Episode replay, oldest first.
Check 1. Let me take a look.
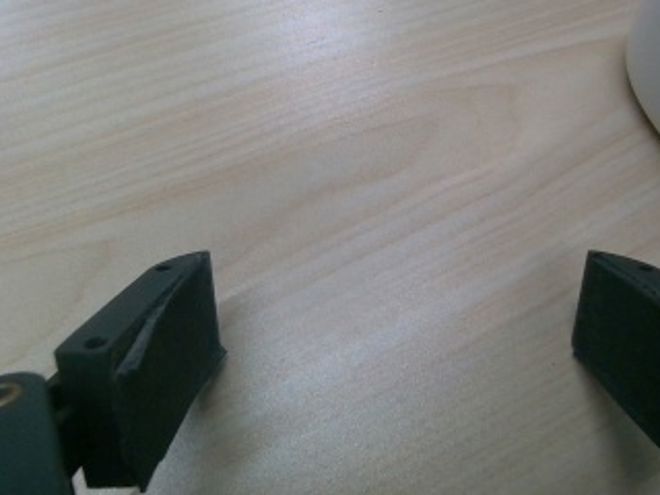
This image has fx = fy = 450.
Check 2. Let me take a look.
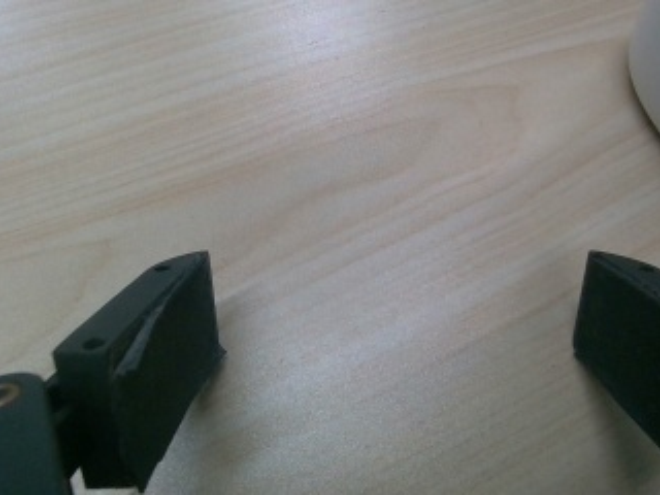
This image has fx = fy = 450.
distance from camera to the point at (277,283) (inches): 4.9
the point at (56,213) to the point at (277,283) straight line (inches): 2.8
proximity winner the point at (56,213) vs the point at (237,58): point at (56,213)
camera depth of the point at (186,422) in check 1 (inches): 4.3
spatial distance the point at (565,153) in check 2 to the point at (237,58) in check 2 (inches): 4.6
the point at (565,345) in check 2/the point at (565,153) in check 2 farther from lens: point at (565,153) in check 2
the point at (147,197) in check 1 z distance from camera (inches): 5.4
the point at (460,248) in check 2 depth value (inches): 4.9
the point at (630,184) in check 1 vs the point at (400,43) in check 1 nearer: point at (630,184) in check 1
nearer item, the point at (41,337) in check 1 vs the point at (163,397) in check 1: point at (163,397) in check 1
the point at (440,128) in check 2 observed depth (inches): 5.6
